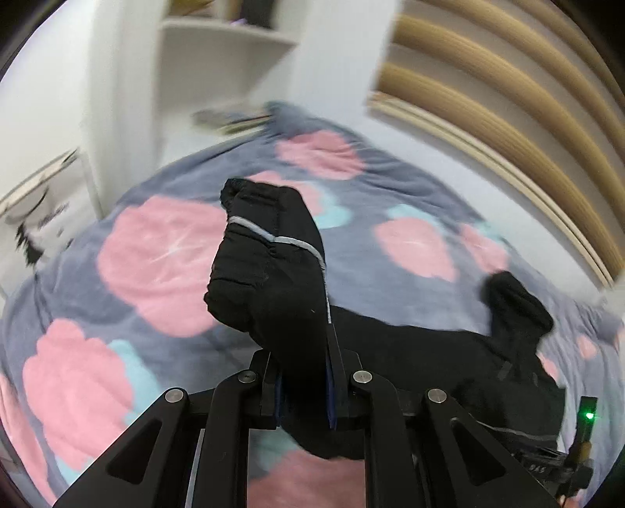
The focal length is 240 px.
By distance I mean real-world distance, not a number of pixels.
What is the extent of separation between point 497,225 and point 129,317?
3.452ft

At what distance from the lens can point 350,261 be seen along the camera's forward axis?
1.500 ft

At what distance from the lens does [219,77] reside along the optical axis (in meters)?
0.629

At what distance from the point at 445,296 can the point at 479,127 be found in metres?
0.534

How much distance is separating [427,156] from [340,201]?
387 mm

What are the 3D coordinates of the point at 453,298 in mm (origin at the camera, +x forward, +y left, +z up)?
(469, -326, -72)

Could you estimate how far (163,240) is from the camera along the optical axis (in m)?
0.359

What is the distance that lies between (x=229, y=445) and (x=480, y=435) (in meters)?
0.069

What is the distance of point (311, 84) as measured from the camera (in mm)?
686

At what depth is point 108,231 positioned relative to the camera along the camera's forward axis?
1.047ft

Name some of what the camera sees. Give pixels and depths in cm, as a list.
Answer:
- grey blanket (351, 172): 69.7 cm

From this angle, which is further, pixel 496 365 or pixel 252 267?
pixel 496 365

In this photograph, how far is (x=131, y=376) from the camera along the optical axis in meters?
0.221

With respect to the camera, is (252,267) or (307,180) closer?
(252,267)

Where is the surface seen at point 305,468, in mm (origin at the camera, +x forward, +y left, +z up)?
(213, 3, -241)

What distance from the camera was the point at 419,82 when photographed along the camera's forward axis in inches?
20.05

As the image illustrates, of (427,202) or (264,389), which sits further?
(427,202)

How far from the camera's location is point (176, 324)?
0.289 metres
